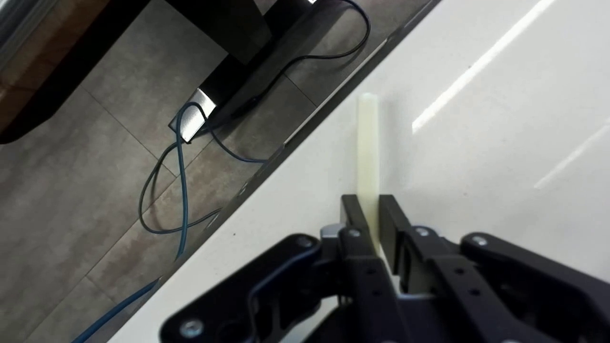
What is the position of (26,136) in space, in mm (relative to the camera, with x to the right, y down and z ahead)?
(-887, -117, 1105)

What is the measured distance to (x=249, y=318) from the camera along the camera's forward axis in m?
0.088

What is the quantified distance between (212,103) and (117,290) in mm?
724

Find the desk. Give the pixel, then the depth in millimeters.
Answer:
(476, 200), 191 millimeters

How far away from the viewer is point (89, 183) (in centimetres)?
111.6

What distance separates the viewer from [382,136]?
0.625 ft

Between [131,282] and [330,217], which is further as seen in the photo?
[131,282]

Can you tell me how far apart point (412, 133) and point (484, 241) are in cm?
8.3

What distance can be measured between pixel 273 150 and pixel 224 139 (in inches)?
6.18

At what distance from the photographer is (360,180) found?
0.177 m

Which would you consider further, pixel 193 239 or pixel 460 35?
pixel 193 239

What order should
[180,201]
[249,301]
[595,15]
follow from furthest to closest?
1. [180,201]
2. [595,15]
3. [249,301]

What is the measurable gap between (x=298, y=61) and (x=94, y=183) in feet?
2.468

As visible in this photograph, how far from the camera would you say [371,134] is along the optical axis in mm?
178

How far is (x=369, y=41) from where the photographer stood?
102.4cm

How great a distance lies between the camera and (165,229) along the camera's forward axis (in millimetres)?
1125

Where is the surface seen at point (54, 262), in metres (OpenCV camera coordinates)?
(-0.842, 0.294, 1.164)

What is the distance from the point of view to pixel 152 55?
104.5 centimetres
